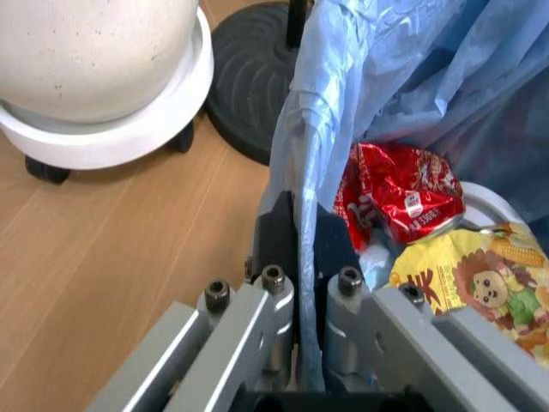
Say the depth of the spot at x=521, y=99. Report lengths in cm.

around 17.5 cm

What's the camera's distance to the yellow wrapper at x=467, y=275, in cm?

around 18.2 cm

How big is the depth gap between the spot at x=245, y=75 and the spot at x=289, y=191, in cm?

around 44.9 cm

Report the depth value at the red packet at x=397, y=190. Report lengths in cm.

around 20.0 cm

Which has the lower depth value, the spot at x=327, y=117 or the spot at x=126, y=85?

the spot at x=327, y=117

